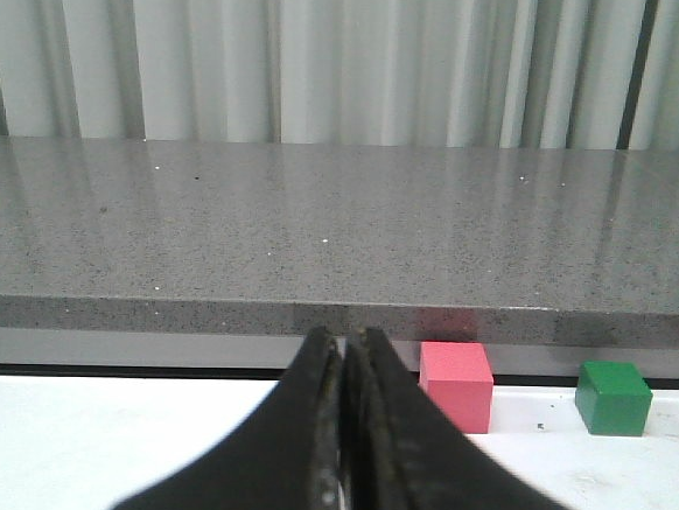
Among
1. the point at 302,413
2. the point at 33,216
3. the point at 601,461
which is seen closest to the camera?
the point at 302,413

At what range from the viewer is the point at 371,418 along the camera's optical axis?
91 mm

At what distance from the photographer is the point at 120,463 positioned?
511 mm

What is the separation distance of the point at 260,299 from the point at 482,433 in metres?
0.248

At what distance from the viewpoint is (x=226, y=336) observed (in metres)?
0.600

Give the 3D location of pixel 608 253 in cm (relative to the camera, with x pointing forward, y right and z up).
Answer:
(67.3, 31.7, 0.1)

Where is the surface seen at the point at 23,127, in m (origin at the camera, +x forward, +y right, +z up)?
(1.187, -0.644, 0.260)

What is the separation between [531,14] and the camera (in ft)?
3.378

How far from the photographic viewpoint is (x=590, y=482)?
1.594 feet

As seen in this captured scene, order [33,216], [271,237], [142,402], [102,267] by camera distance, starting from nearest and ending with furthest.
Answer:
[142,402] < [102,267] < [271,237] < [33,216]

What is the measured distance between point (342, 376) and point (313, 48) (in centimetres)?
104.1

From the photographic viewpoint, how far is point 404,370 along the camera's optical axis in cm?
10.2

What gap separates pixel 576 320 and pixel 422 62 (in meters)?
0.700

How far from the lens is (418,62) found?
3.599 feet

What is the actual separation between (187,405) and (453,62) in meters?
0.803

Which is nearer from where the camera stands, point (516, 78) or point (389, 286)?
point (389, 286)

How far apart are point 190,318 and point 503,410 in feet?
1.068

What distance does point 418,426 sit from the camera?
3.23 inches

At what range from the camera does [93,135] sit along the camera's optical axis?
46.41 inches

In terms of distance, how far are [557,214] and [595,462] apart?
382 millimetres

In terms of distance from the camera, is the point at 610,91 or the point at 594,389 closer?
the point at 594,389

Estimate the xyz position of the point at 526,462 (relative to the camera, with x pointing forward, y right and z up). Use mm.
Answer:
(507, 164, -182)

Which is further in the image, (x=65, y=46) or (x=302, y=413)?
(x=65, y=46)
